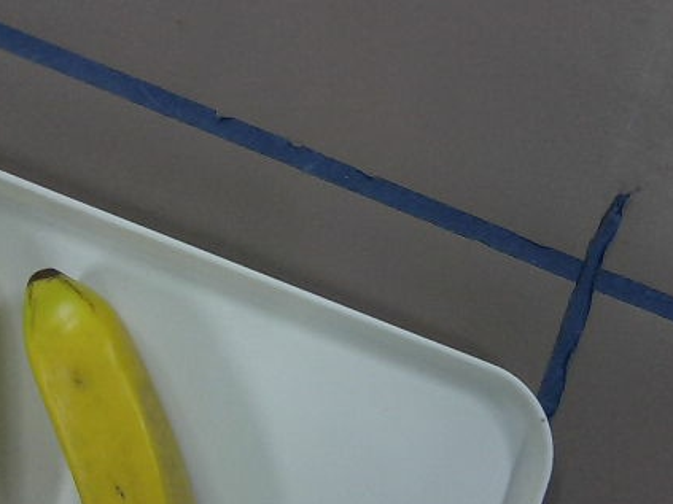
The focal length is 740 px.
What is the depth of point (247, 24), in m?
0.304
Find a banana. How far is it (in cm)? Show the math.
Location: (124, 461)
Opposite edges: (70, 470), (175, 445)
Span in the image = √((175 - 70)² + (470 - 445)²) = 108 px
Actual span ≈ 3.6 cm
Distance from the camera = focal length · actual span / span in the image = 740 · 3.6 / 108 = 24.7 cm
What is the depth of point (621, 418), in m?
0.300
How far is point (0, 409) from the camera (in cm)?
27.6
